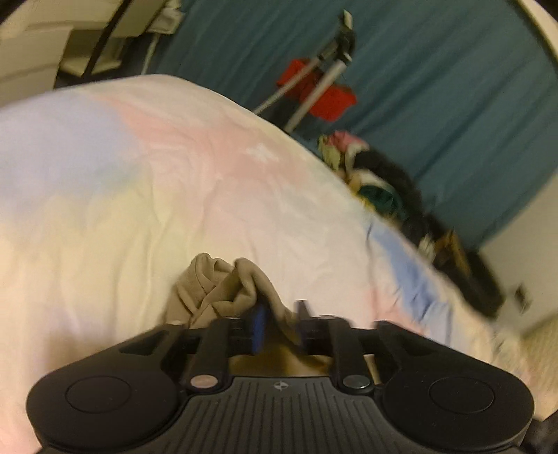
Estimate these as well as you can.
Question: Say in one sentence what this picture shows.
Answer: A crumpled beige cloth lies on a pale, pastel-coloured surface that looks like a bed, with dark gripper parts in the foreground.

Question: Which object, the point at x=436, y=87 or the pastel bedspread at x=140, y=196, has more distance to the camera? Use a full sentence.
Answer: From the camera's viewpoint, the farther of the point at x=436, y=87 and the pastel bedspread at x=140, y=196 is the point at x=436, y=87.

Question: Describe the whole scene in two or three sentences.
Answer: A pale surface with soft pink, yellow and blue patches fills much of the view, with a bunched-up beige cloth near the gripper's black jaws. Along the far edge are a red item and a blurry pile of dark and multicoloured things. Behind them is a blue-grey backdrop, and part of a white piece of furniture shows at the top left.

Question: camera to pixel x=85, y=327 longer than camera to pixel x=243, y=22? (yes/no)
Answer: No

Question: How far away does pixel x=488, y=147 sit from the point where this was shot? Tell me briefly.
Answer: The distance between the lens and pixel x=488, y=147 is 1.32 m.

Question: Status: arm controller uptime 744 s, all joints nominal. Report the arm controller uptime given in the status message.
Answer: 744 s

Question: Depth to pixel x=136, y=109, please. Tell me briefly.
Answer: The z-distance from the camera to pixel x=136, y=109 is 0.34 m.

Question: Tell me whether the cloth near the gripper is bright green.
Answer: No, it is beige.

